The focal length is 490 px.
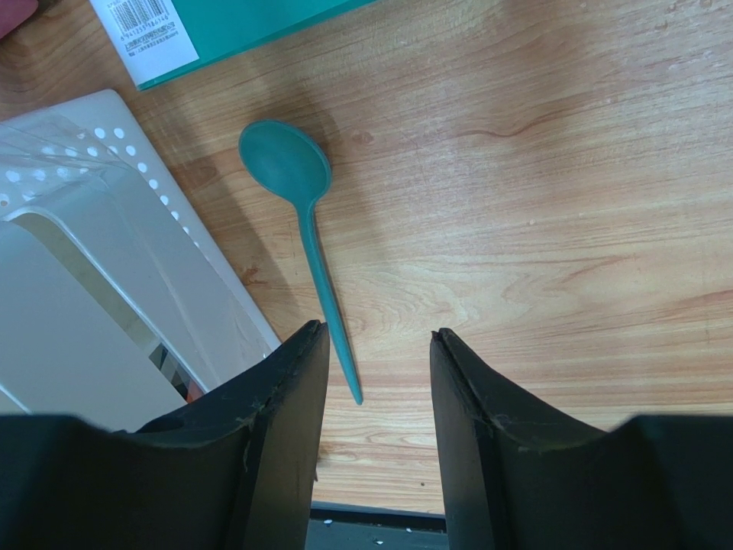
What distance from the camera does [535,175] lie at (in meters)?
0.192

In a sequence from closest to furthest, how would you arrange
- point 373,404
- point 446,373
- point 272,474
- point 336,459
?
point 272,474
point 446,373
point 373,404
point 336,459

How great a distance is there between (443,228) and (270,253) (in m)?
0.097

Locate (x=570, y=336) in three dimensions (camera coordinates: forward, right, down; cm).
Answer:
(22.5, 9.5, 2.9)

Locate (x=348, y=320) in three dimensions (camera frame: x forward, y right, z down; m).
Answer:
(0.270, -0.009, 0.025)

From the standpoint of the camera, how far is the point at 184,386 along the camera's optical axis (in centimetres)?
19.2

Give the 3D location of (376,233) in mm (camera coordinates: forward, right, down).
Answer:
(233, 5, -20)

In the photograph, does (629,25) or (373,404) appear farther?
(373,404)

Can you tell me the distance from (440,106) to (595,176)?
2.57 inches

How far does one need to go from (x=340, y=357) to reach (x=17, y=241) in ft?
0.553

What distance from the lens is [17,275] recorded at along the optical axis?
147mm

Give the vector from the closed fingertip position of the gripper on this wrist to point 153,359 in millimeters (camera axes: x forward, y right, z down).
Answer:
(32, -81, 14)

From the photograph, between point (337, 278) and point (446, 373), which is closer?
point (446, 373)

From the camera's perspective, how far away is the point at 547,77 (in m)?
0.172

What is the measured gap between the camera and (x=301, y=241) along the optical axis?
0.830 feet

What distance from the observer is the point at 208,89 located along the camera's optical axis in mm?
224

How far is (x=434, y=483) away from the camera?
0.323 metres

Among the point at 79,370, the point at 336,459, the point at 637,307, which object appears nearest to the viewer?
the point at 79,370

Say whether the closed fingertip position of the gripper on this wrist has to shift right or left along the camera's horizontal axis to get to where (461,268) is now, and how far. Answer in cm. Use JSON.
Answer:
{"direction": "right", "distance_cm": 4.1}

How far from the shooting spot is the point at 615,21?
15.6 centimetres

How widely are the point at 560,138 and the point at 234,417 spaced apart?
157 mm

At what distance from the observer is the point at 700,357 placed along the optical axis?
20.8 centimetres

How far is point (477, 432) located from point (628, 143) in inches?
5.74

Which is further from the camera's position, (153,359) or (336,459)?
(336,459)

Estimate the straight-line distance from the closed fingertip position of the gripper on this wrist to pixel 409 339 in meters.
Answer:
0.116

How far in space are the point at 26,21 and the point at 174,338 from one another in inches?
6.99

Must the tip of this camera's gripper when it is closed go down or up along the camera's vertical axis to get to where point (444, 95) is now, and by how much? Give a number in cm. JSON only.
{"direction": "up", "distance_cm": 8.5}
